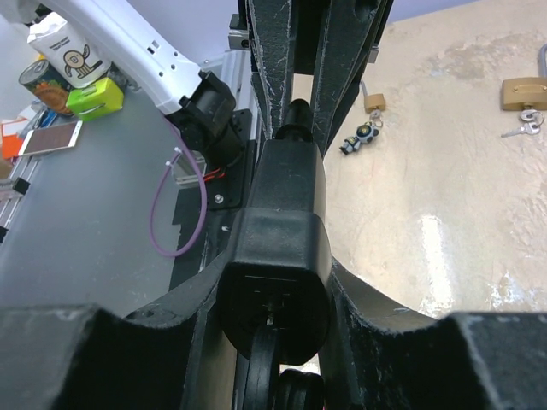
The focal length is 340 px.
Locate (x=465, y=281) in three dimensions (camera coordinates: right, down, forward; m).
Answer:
(0.203, 0.078, 0.366)

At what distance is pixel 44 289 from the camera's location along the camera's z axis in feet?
1.79

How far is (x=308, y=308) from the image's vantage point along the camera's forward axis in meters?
0.07

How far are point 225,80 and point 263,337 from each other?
666 millimetres

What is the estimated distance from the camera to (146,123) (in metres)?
0.68

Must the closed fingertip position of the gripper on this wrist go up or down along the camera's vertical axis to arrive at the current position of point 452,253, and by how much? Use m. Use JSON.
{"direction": "down", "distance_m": 0.032}

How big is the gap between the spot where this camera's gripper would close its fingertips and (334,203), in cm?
32.4

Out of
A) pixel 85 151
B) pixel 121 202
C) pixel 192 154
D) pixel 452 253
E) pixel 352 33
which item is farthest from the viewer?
pixel 85 151

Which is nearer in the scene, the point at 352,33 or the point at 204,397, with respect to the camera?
the point at 204,397

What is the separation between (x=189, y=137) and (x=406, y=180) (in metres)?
0.30

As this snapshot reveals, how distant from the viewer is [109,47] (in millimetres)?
369

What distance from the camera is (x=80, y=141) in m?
0.72

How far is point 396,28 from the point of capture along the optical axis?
23.50 inches

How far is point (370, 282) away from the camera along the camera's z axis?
0.40 metres

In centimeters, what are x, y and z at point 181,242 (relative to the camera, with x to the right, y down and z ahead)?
(-14.7, 4.8, 50.2)

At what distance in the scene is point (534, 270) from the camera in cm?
35.0

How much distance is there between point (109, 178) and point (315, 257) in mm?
649

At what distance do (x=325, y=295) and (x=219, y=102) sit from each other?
41.8cm

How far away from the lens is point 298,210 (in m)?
0.08

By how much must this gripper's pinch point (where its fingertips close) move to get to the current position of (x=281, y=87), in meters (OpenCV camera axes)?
(0.002, -0.066, -0.018)

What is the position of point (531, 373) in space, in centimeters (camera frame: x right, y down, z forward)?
(2.3, 1.5, 3.0)

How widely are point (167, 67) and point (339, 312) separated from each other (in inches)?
15.75

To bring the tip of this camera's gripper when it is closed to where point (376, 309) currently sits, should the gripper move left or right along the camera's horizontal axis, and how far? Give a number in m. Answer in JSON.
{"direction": "right", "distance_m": 0.023}

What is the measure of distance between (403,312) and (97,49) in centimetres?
81.8

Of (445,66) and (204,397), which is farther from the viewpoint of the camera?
(445,66)

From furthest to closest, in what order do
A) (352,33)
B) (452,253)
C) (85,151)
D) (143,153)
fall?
1. (85,151)
2. (143,153)
3. (452,253)
4. (352,33)

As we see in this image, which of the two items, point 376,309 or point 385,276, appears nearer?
point 376,309
